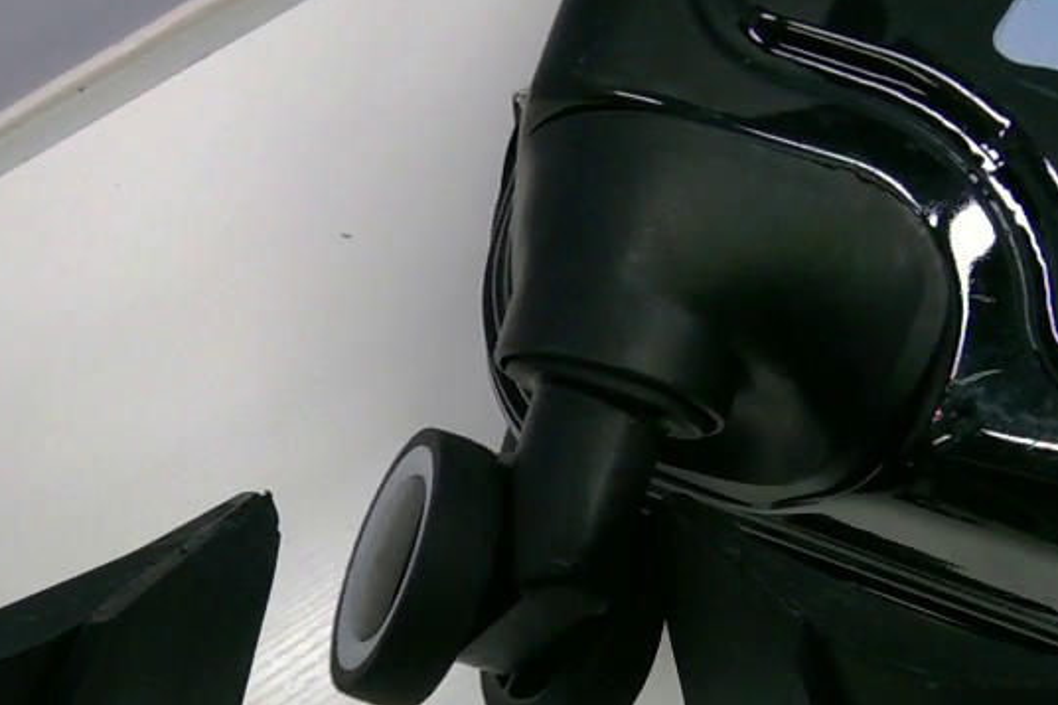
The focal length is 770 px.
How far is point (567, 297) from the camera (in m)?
0.128
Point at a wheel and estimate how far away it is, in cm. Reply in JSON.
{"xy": [419, 567], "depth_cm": 12.9}
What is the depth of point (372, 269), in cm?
36.1
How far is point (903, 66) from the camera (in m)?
0.124
